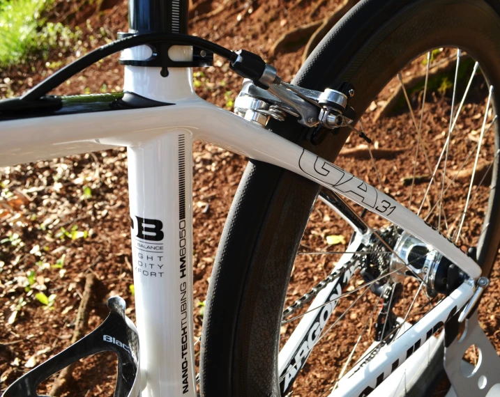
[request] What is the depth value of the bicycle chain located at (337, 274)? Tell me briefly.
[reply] The distance from the camera to the bicycle chain located at (337, 274) is 28.5 inches.
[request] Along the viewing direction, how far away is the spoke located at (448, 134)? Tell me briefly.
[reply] The depth of the spoke located at (448, 134) is 29.0 inches.
